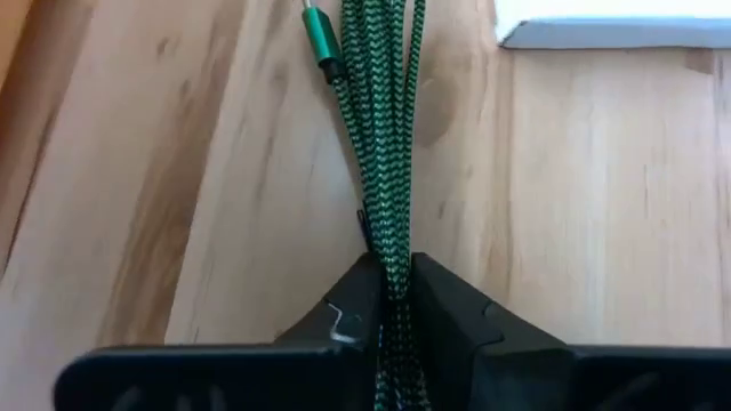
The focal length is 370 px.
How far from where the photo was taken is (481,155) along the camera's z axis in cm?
12.1

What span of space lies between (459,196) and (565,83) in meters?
0.06

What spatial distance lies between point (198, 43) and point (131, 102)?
0.03m

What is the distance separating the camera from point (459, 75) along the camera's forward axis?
0.410 feet

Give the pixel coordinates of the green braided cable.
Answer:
(387, 137)

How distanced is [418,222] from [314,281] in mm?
36

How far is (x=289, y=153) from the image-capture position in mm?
114

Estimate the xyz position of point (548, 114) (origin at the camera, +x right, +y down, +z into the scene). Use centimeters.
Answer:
(6.2, -3.2, 12.7)

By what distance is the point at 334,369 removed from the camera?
3.5cm

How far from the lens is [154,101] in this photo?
112 mm

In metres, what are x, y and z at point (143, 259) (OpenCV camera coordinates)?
(-0.064, 0.015, 0.104)

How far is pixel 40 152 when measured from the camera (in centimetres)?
10.5

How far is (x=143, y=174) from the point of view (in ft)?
0.35

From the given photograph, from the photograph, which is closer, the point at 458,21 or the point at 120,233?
the point at 120,233

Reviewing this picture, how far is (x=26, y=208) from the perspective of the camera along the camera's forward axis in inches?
4.00

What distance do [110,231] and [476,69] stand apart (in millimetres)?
125

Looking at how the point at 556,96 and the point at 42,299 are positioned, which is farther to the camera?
the point at 556,96

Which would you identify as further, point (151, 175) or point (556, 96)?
point (556, 96)
